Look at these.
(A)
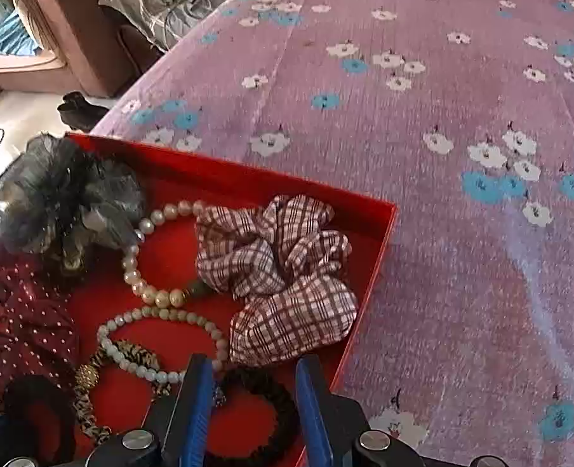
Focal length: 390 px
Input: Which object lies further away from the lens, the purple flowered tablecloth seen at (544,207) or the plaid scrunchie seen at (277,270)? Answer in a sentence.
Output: Between the purple flowered tablecloth seen at (544,207) and the plaid scrunchie seen at (277,270), the object deeper in the scene is the purple flowered tablecloth.
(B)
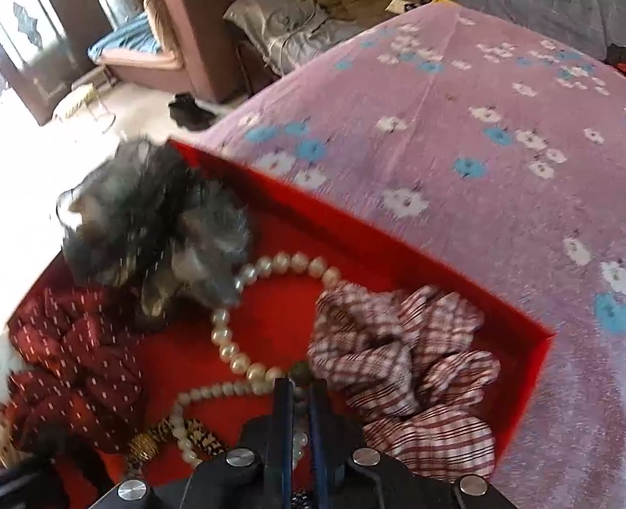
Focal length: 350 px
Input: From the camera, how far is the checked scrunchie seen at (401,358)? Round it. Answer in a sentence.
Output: The checked scrunchie seen at (401,358) sits 12 cm from the camera.
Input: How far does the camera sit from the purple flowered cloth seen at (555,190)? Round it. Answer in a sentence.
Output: The estimated depth of the purple flowered cloth seen at (555,190) from the camera is 20 cm.
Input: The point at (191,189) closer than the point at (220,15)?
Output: yes
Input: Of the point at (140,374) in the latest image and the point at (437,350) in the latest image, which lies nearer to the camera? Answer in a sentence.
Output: Of the point at (140,374) in the latest image and the point at (437,350) in the latest image, the camera is closer to the point at (437,350) in the latest image.
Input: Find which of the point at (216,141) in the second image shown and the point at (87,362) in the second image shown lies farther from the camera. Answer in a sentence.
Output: Checking the point at (216,141) in the second image shown against the point at (87,362) in the second image shown, the farther from the camera turns out to be the point at (216,141) in the second image shown.
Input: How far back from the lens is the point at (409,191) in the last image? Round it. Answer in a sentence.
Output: The point at (409,191) in the last image sits 20 cm from the camera.
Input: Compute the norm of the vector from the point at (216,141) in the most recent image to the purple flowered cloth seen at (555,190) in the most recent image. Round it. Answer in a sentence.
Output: Going straight from the point at (216,141) in the most recent image to the purple flowered cloth seen at (555,190) in the most recent image covers 25 cm.
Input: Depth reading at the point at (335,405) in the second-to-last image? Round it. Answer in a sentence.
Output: The distance from the camera to the point at (335,405) in the second-to-last image comes out to 9 cm.
